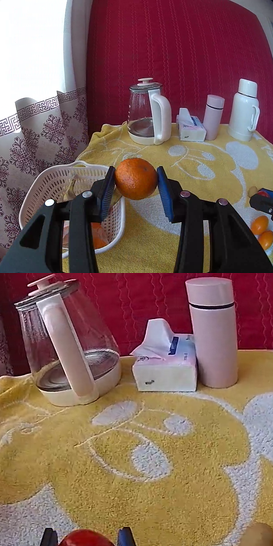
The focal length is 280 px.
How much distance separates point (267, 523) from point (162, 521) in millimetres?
93

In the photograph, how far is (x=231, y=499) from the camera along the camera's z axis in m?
0.231

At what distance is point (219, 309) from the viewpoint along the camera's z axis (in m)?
0.341

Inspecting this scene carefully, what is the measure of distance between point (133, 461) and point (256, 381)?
0.809ft

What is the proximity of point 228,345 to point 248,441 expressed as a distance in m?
0.152

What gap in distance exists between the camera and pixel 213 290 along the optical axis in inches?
12.92

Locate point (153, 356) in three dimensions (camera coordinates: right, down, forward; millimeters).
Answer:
(27, -78, 406)

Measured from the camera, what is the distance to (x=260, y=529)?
0.177 metres

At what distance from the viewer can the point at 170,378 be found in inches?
15.94

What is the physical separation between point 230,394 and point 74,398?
0.769 ft

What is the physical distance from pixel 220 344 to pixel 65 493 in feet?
0.927

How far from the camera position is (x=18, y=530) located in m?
0.234

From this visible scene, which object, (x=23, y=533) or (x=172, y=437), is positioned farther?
(x=172, y=437)

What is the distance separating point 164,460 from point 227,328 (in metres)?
0.206

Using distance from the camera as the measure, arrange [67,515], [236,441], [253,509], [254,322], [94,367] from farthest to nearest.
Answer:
1. [254,322]
2. [94,367]
3. [236,441]
4. [67,515]
5. [253,509]

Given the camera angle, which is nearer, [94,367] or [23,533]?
[23,533]

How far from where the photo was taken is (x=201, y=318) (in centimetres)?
35.8

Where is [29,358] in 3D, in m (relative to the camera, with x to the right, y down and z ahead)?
(-0.171, -0.089, 0.431)

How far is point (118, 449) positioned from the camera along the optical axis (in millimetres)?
311

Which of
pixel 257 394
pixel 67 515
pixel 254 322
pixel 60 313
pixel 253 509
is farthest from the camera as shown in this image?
pixel 254 322

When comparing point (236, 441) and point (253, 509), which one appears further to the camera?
point (236, 441)

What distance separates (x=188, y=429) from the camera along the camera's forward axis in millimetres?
315

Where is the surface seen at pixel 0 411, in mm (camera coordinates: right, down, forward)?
(-239, -3, 453)
